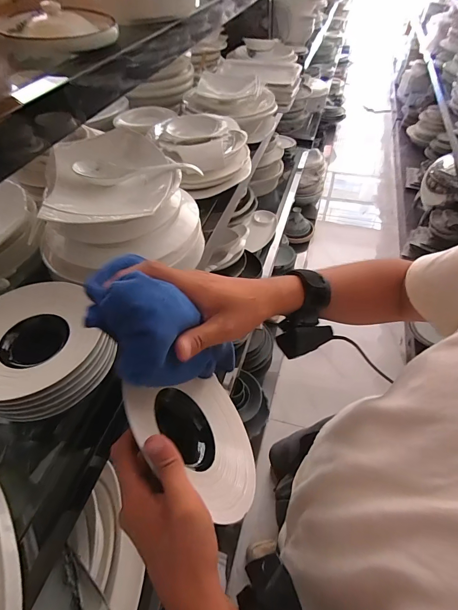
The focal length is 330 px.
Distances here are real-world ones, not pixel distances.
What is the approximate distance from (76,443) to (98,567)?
0.201 meters

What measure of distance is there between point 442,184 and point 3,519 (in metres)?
2.441

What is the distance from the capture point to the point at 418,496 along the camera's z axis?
0.212m

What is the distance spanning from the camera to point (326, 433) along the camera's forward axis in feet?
1.401

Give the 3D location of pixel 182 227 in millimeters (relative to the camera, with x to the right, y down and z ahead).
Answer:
(-101, -171, 734)

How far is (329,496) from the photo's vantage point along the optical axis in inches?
12.44

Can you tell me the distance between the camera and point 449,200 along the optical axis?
204.7cm

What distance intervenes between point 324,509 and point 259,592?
4.04 inches

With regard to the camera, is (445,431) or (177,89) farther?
(177,89)

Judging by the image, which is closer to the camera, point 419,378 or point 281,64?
point 419,378

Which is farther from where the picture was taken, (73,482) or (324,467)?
(73,482)

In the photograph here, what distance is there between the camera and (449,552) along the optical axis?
0.575 ft

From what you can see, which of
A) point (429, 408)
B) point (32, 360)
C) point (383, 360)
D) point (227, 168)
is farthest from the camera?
point (383, 360)

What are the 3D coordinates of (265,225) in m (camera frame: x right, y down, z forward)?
(0.148, -0.319, 1.328)

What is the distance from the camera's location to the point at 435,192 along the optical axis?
204.5 centimetres

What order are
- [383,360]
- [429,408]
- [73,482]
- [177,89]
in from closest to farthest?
1. [429,408]
2. [73,482]
3. [177,89]
4. [383,360]

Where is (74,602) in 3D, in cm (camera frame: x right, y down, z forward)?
(-22.8, 44.1, 48.5)

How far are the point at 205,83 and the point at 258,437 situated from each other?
1.184m

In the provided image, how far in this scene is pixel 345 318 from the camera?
1.347 feet

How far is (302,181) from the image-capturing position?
2175 millimetres

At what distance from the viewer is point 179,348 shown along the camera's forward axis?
0.255 meters

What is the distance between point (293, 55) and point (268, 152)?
0.397m

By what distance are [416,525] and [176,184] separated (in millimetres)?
579
